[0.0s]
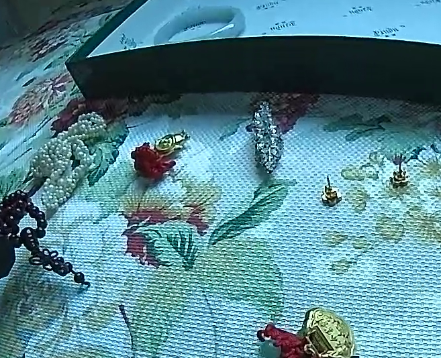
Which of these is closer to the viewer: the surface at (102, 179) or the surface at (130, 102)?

The surface at (102, 179).

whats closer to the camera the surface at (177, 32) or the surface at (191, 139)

The surface at (191, 139).

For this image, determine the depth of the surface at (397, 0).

Roughly 28.5 cm.

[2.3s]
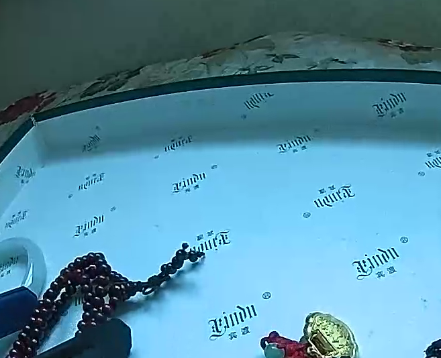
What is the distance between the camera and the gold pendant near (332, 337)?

Roughly 11.8 cm.

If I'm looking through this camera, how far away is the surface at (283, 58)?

Roughly 32.7 cm.

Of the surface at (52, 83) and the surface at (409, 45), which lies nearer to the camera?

The surface at (409, 45).

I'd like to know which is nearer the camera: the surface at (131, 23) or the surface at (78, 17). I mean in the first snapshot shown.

The surface at (131, 23).

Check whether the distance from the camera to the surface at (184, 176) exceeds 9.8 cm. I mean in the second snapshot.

Yes.

